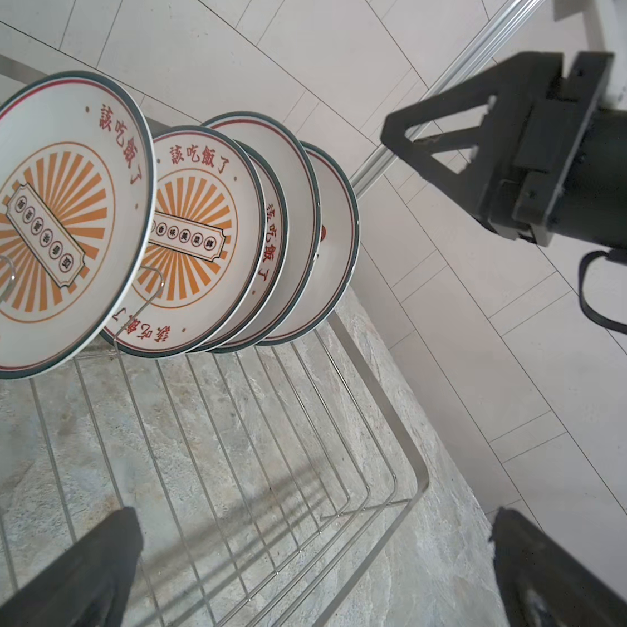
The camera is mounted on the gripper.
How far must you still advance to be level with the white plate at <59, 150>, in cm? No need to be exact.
21 centimeters along the approach axis.

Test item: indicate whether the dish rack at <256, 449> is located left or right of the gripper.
Hmm, left.

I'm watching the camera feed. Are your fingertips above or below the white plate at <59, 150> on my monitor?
The fingertips appear below the white plate at <59, 150> in the 2D image.

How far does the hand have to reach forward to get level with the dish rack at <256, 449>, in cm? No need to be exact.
That'd be 22 centimeters.

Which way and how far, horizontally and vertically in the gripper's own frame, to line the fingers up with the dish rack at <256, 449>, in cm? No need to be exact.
Shift 5 centimeters to the left and 19 centimeters down.

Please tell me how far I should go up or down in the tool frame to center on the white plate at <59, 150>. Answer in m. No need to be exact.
Move the gripper 0.07 meters up.

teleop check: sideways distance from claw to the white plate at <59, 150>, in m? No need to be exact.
Looks like 0.16 meters to the left.

